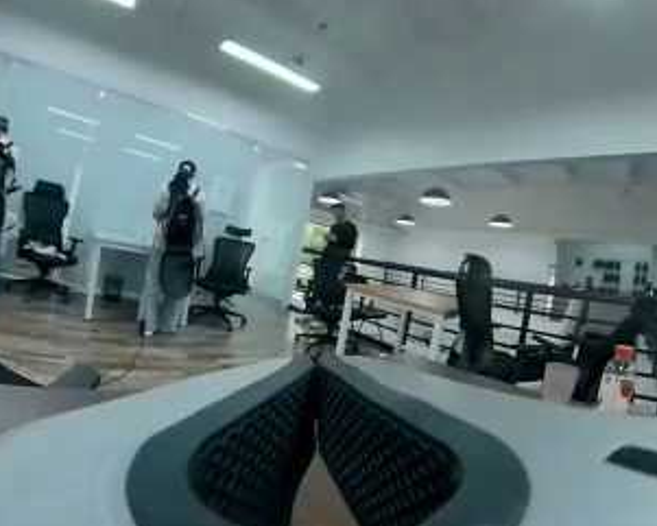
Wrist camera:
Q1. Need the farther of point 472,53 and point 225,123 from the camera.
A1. point 225,123

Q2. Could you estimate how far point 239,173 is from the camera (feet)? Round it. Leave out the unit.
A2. 14

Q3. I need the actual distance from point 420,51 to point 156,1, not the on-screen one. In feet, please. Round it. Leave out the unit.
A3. 12

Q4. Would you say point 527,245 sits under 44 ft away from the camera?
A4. yes

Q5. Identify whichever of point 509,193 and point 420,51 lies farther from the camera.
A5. point 509,193

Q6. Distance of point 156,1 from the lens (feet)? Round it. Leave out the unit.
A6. 10

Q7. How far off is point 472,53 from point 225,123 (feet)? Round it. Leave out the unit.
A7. 11

